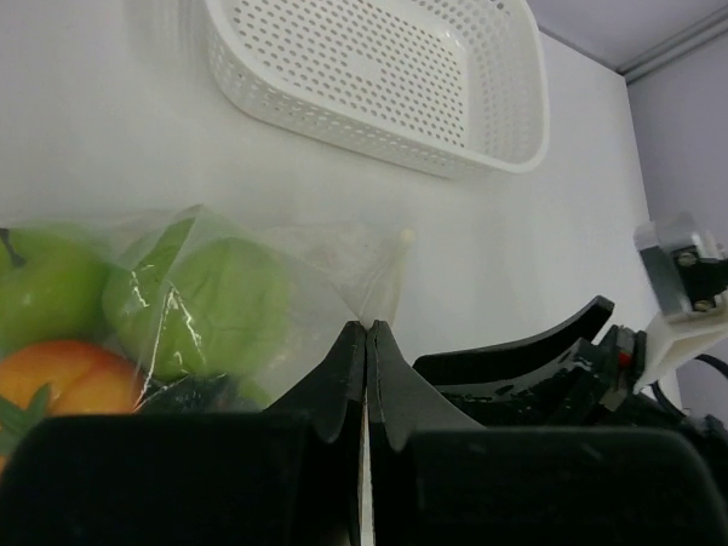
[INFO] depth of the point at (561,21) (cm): 69.3
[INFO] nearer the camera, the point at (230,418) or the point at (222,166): point at (230,418)
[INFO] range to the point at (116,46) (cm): 35.3
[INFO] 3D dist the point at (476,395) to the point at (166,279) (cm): 17.2
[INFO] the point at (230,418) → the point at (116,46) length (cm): 40.7
